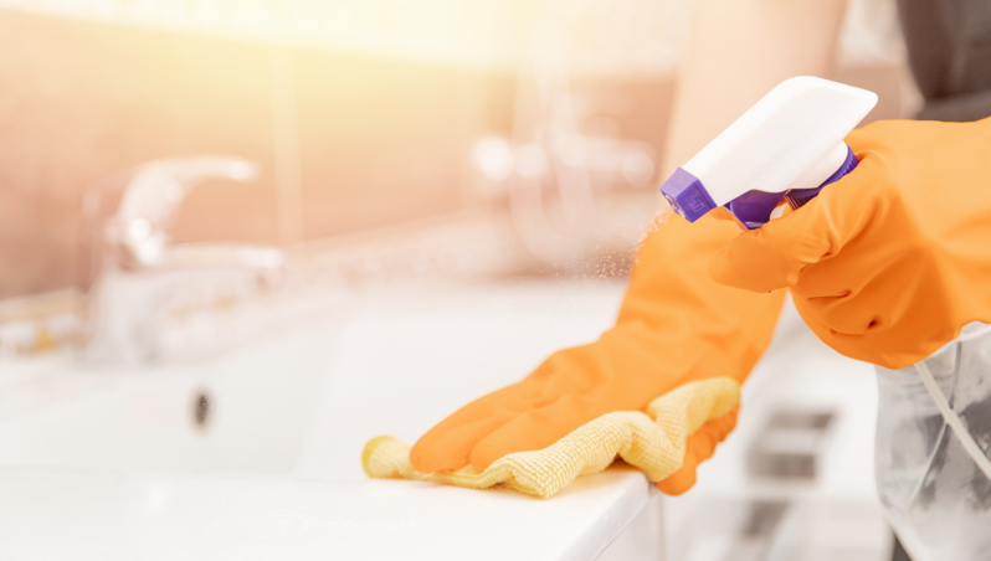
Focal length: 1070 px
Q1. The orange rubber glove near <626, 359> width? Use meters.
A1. A gripper closing on the orange rubber glove near <626, 359> needs an opening of about 0.091 m.

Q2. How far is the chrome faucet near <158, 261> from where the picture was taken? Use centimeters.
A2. Along the camera's viewing axis, the chrome faucet near <158, 261> is 79.8 cm out.

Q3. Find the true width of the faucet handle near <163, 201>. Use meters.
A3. Width-wise, the faucet handle near <163, 201> comes in at 0.046 m.

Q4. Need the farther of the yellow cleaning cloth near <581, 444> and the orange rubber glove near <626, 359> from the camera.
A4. Between the yellow cleaning cloth near <581, 444> and the orange rubber glove near <626, 359>, the more distant from the lens is the orange rubber glove.

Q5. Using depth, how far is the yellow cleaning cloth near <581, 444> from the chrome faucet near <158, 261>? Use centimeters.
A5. As the crow flies, the yellow cleaning cloth near <581, 444> to the chrome faucet near <158, 261> is 44.3 cm.

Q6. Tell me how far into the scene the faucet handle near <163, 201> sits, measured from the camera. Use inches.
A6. The faucet handle near <163, 201> lies at roughly 31.3 in from the camera.

